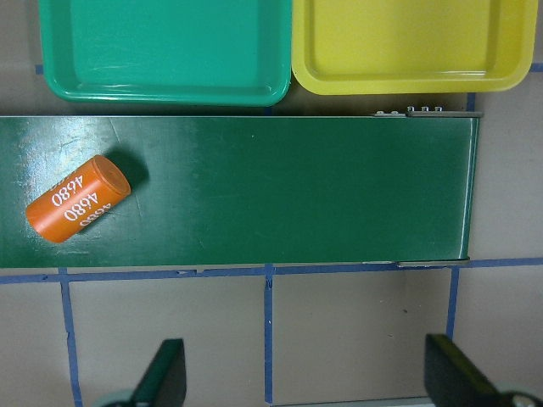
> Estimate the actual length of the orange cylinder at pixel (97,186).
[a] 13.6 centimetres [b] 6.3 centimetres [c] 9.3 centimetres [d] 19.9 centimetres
c
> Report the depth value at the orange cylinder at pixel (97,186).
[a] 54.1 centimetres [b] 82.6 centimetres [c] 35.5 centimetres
c
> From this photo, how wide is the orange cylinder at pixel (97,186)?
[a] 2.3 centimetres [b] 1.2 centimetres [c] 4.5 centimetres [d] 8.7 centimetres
c
